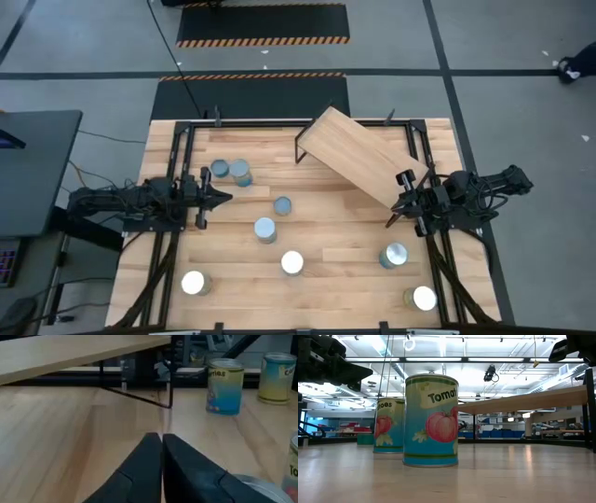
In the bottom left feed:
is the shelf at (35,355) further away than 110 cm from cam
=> No
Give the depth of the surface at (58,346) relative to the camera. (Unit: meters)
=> 0.478 m or so.
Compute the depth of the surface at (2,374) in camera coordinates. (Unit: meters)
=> The surface at (2,374) sits about 0.343 m away.
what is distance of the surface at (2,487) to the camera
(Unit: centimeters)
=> Approximately 39.4 cm.
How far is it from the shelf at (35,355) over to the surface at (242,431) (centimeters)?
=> Somewhere around 36.3 cm.
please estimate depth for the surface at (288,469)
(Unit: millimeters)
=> 323 mm from the camera.
